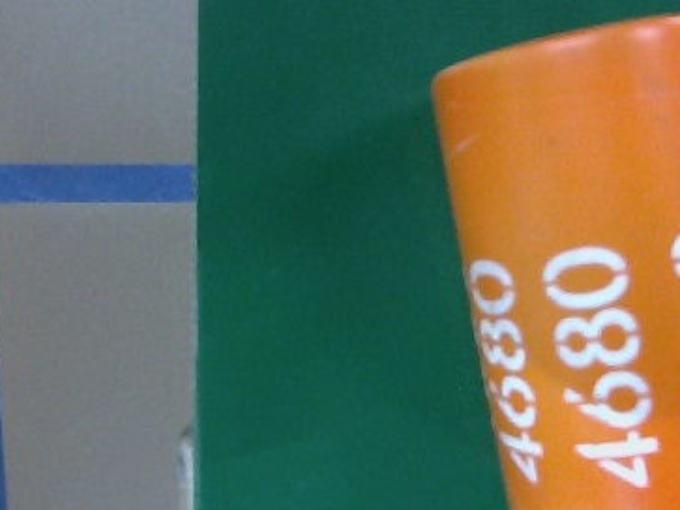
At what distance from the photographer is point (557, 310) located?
4.80 inches

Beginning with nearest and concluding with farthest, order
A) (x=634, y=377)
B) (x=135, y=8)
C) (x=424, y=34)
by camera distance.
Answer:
(x=634, y=377), (x=424, y=34), (x=135, y=8)

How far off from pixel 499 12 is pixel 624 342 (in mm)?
69

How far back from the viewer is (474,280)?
13.4 centimetres

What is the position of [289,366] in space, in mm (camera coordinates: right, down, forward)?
(-9, 21, 166)

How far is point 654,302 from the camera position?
11.8 centimetres

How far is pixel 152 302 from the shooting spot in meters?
0.239

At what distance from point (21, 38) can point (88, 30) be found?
18mm

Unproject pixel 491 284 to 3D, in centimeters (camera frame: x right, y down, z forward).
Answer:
(2.3, 0.4, 12.9)

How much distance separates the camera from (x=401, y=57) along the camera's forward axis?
0.158 metres

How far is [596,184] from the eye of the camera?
0.388 ft

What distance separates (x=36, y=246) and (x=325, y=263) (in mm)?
109

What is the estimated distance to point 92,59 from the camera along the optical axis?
23.2 centimetres

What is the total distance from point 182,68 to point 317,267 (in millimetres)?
92

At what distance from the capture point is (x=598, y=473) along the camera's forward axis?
122 millimetres

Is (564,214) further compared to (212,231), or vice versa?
(212,231)

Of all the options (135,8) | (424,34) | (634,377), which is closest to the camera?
(634,377)

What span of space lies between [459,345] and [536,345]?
40 mm

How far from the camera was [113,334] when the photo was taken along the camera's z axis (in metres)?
0.241

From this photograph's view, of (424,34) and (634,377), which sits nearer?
(634,377)

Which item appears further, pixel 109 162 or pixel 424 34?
pixel 109 162

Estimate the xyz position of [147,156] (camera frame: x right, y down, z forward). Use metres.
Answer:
(-0.051, -0.026, 0.234)
